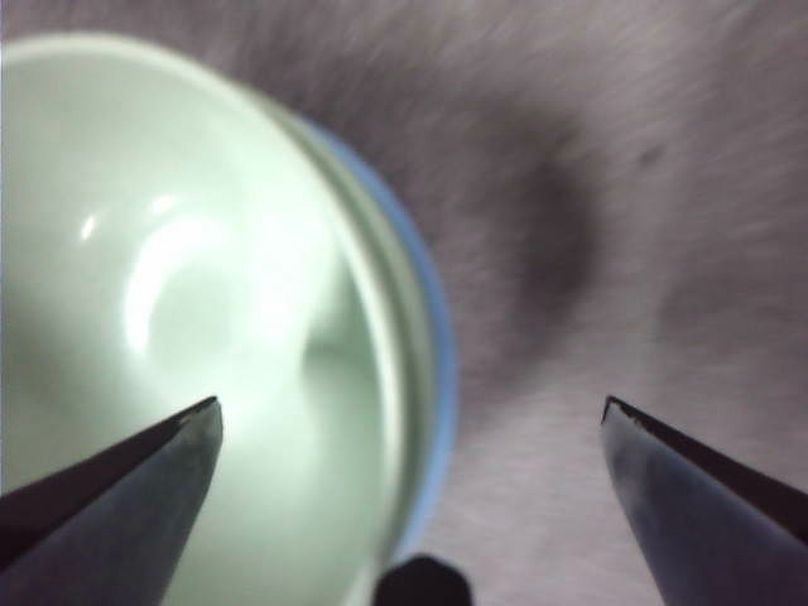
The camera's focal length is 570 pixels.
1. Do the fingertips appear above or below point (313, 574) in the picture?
Above.
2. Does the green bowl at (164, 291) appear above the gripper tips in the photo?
Yes.
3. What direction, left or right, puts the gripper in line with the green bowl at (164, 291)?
Left.
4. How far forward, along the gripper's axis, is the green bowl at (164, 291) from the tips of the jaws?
5.9 centimeters.
